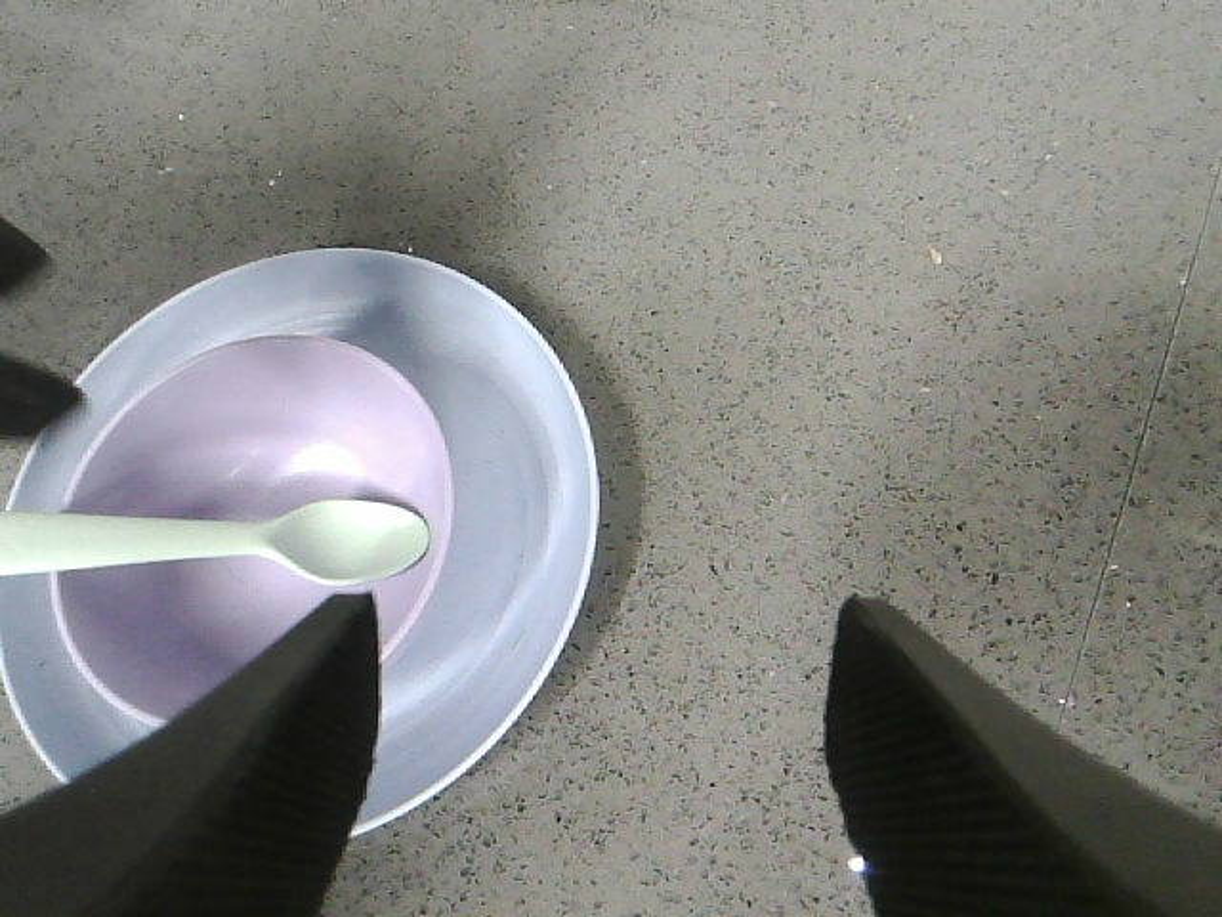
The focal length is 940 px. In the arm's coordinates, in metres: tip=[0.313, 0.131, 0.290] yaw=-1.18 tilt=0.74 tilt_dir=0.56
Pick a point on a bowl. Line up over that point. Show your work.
Bowl: pixel (260, 428)
Going straight down, the gripper lands at: (693, 745)
Gap right in the picture ~ -0.159 m
Gap up in the picture ~ 0.111 m
Picture right, in the arm's axes = (cos(yaw), sin(yaw)) = (cos(-1.18), sin(-1.18)) = (0.381, -0.925)
Picture up, in the arm's axes = (-sin(yaw), cos(yaw)) = (0.925, 0.381)
Move = gap right * picture right + gap up * picture up = -0.159 * (0.381, -0.925) + 0.111 * (0.925, 0.381) = (0.042, 0.189) m
Target = tip + move = (0.313, 0.131) + (0.042, 0.189) = (0.355, 0.320) m
Length of the move = sqrt(0.042**2 + 0.189**2) = 0.194 m
Lined up to begin with (within 0.02 m)? 0.194 >= 0.02, so no
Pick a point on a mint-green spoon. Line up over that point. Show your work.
Mint-green spoon: pixel (340, 543)
Going straight down, the gripper lands at: (693, 745)
Gap right in the picture ~ -0.123 m
Gap up in the picture ~ 0.066 m
Picture right, in the arm's axes = (cos(yaw), sin(yaw)) = (cos(-1.18), sin(-1.18)) = (0.381, -0.925)
Picture up, in the arm's axes = (-sin(yaw), cos(yaw)) = (0.925, 0.381)
Move = gap right * picture right + gap up * picture up = -0.123 * (0.381, -0.925) + 0.066 * (0.925, 0.381) = (0.014, 0.139) m
Target = tip + move = (0.313, 0.131) + (0.014, 0.139) = (0.327, 0.270) m
Length of the move = sqrt(0.014**2 + 0.139**2) = 0.140 m
Lined up to begin with (within 0.02 m)? 0.140 >= 0.02, so no
